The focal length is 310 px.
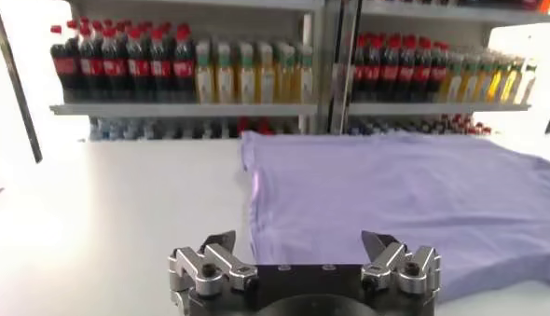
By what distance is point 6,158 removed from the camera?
65.64 inches

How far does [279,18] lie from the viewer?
36.89 inches

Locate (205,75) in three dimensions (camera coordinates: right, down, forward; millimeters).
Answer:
(-173, -207, 772)

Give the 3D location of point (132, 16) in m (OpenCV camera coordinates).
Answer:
(-0.413, -0.411, 0.899)

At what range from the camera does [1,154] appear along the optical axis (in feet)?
5.36

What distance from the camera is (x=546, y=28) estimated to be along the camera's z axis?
1.23 m

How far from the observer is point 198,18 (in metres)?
0.92

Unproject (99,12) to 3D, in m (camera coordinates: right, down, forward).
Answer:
(-0.512, -0.423, 0.904)

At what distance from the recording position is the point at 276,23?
94.4 cm

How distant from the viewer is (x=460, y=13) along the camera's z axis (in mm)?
816

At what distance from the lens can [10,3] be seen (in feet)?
3.93

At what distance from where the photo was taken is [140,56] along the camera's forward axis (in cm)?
75.2
